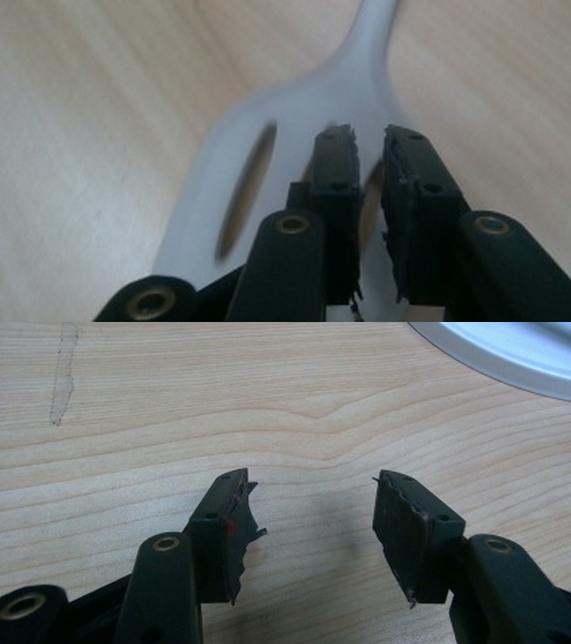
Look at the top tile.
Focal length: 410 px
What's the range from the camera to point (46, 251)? Close to 14.2cm.
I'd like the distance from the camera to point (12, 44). The depth is 17.1cm.
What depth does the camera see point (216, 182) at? Roughly 13.6cm.
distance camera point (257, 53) Point (257, 53) sits about 16.2cm away.
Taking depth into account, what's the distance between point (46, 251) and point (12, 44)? I'd say 8.7cm.
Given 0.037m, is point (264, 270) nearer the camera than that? no
